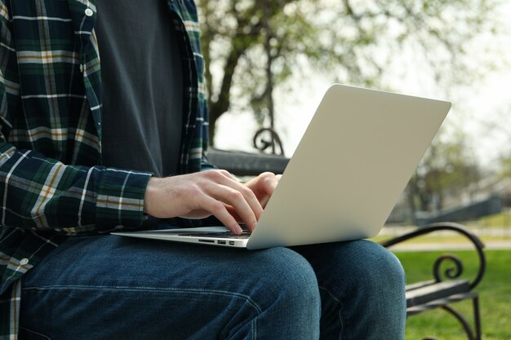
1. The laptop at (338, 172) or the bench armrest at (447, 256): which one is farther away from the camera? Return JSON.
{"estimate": "bench armrest"}
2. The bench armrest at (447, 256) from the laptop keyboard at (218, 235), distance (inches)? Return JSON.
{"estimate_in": 61.8}
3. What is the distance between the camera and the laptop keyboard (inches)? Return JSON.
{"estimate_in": 46.1}
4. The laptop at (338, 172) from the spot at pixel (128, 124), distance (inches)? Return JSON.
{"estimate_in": 13.3}
